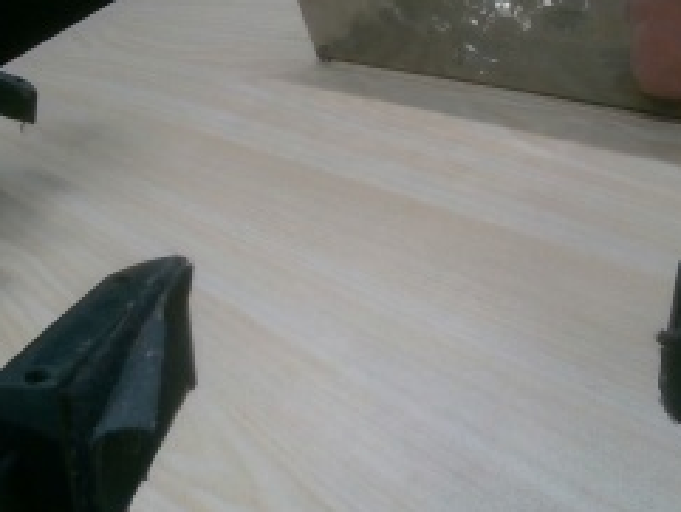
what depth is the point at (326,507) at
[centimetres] Somewhere near 17.5 centimetres.
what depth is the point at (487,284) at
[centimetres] Somewhere near 21.6 centimetres.
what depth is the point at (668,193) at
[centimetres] Somewhere near 22.1 centimetres.
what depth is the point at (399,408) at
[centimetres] Somewhere near 19.1 centimetres.
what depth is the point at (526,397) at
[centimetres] Somewhere near 18.1 centimetres.
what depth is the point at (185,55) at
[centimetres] Somewhere near 44.3 centimetres.
